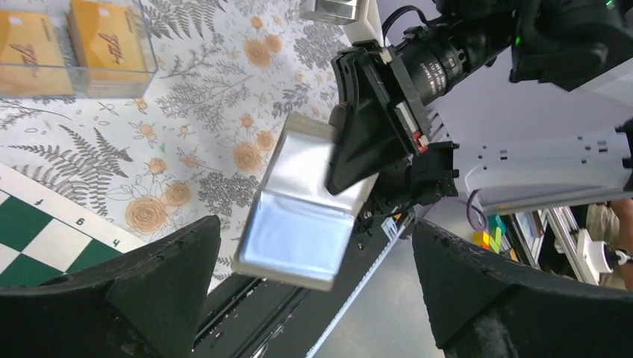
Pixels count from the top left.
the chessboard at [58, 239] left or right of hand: left
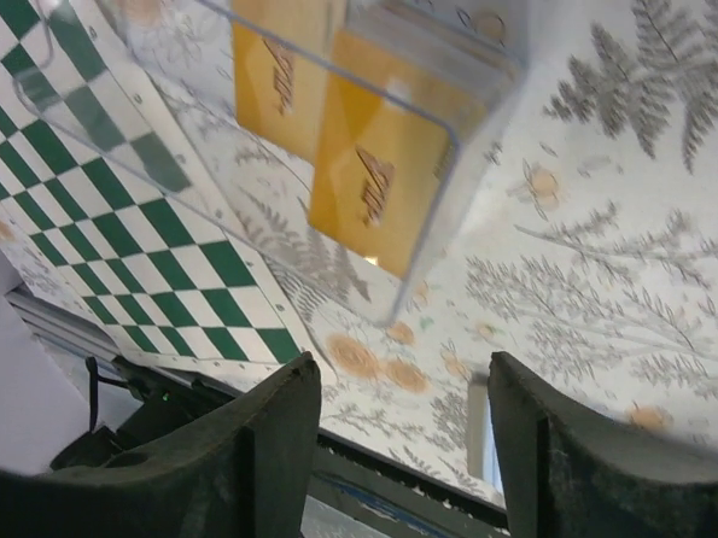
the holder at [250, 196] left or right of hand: left
